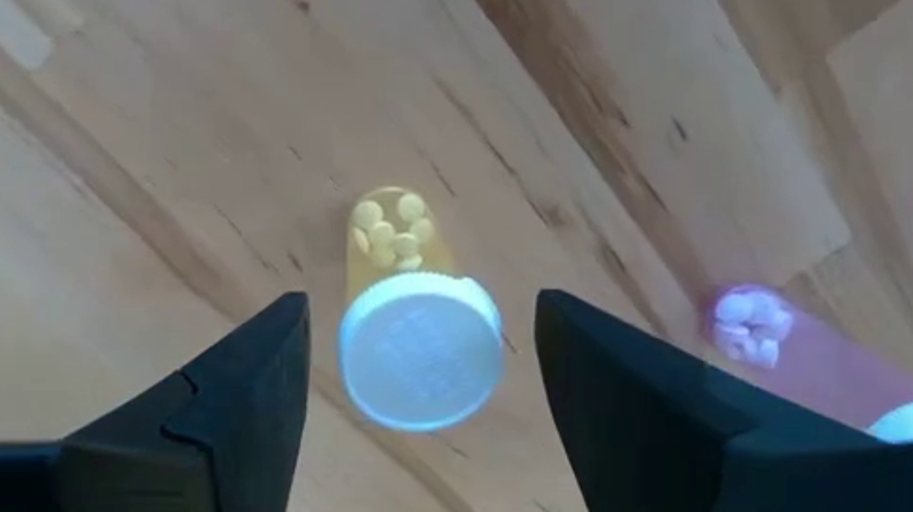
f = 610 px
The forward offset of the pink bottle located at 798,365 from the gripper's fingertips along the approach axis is 5.5 cm.
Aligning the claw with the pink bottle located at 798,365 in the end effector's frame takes 11.3 cm to the right and 4.9 cm down.
